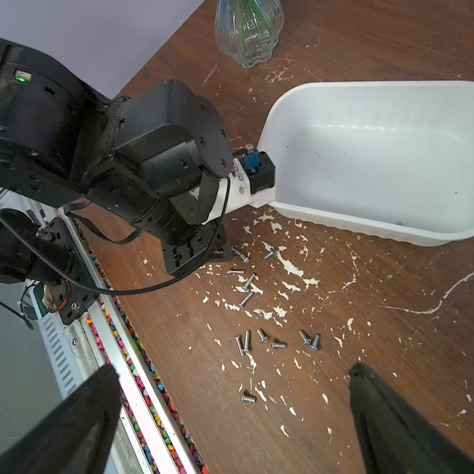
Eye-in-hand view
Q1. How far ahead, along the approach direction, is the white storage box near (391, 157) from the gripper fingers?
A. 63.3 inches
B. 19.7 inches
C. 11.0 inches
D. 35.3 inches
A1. C

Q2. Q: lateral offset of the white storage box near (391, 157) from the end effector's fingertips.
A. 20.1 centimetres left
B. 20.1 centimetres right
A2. B

